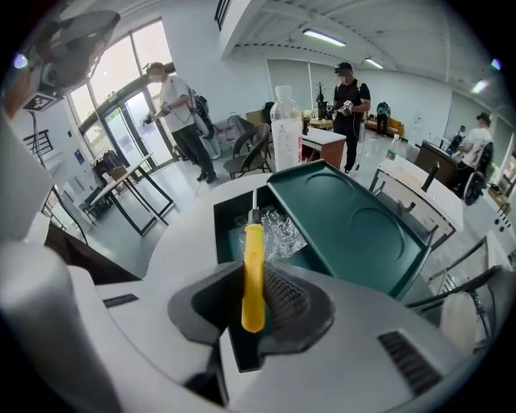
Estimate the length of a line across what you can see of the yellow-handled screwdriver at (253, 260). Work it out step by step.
Physical size ≈ 1.8 cm
Edge pixels: (243, 260), (264, 260)
Size in pixels = 264 − 243 = 21 px
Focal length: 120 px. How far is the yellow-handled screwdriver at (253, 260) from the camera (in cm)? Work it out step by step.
Distance from the camera = focal length × physical size ÷ size in pixels = 120 × 1.8 ÷ 21 = 10.3 cm
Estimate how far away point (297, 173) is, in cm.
22.4
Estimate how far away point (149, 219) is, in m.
1.506
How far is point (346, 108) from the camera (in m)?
1.046
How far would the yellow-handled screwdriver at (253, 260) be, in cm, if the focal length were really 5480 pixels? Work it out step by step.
Distance from the camera = focal length × physical size ÷ size in pixels = 5480 × 1.8 ÷ 21 = 469.7 cm
